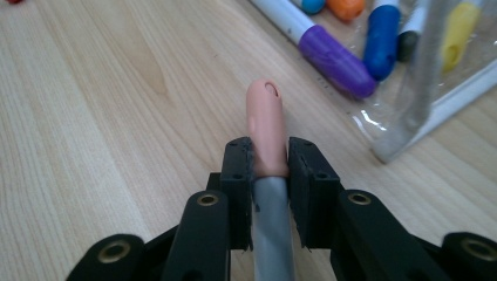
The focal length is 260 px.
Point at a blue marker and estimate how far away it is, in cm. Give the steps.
Location: (380, 52)
Edges: (367, 38), (396, 41)
Apparent size = √((396 - 367)² + (41 - 38)²) = 29 px
Actual size ≈ 1.5 cm
Depth = focal length × actual size / apparent size = 260 × 1.5 / 29 = 13.4 cm
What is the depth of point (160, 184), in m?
0.12
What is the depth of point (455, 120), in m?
0.13
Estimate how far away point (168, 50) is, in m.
0.16
